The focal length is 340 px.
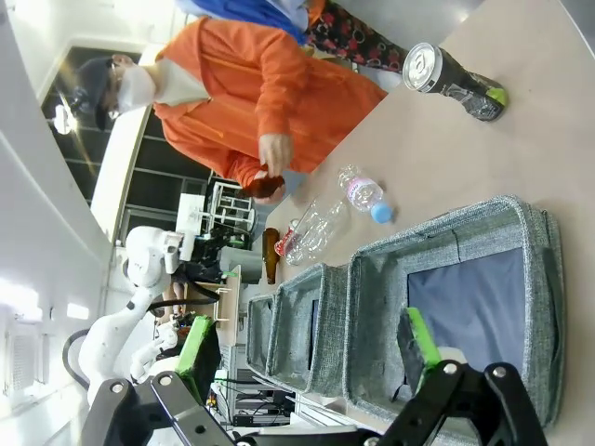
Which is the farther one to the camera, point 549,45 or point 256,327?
point 256,327

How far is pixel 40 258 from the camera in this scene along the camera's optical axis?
2523mm

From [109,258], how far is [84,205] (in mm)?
1545

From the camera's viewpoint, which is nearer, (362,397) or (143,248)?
(362,397)

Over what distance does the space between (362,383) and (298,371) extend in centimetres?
30.9

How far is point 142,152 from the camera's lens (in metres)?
5.26

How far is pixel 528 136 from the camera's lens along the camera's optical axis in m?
0.30

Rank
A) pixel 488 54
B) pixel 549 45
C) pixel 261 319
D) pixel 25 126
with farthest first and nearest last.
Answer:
pixel 25 126 → pixel 261 319 → pixel 488 54 → pixel 549 45

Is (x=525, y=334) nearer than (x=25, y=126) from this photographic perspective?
Yes

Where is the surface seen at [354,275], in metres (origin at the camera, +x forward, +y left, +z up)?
(0.473, -0.081, -0.062)

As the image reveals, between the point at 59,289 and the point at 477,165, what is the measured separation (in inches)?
152.28

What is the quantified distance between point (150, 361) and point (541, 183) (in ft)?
7.94

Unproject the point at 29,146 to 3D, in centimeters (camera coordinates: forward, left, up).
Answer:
(213.1, 226.2, 72.2)

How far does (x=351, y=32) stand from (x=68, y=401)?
4267mm

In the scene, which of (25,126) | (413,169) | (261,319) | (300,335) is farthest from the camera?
(25,126)

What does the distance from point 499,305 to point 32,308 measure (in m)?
3.33

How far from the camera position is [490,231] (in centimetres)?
33.4

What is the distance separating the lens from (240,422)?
2.03 meters

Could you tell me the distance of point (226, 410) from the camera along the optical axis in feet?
6.87

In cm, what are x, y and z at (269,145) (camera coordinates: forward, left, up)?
(70.4, 6.2, 18.5)

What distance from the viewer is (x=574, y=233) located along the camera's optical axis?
24.3 centimetres

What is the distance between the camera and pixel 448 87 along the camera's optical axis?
0.995 ft

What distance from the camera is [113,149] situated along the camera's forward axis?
4.90 m
